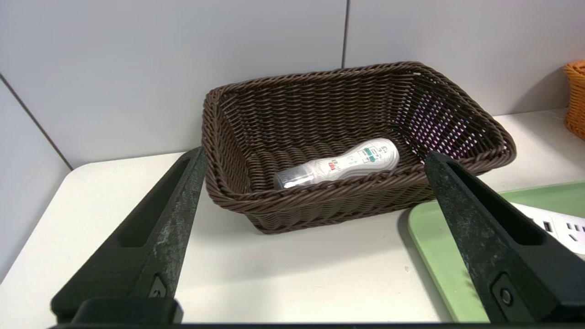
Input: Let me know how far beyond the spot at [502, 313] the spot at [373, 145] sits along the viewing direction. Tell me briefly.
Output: That's about 27.7 centimetres.
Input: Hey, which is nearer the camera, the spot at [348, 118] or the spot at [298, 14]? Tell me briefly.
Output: It's the spot at [298, 14].
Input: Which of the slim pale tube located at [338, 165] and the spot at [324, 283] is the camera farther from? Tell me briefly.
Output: The slim pale tube located at [338, 165], I'd say.
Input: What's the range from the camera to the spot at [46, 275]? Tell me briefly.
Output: Its depth is about 30.8 centimetres.
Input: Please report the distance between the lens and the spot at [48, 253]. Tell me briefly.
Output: It's about 32.7 centimetres away.
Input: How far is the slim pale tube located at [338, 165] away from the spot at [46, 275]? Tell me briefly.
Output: Roughly 33.4 centimetres.
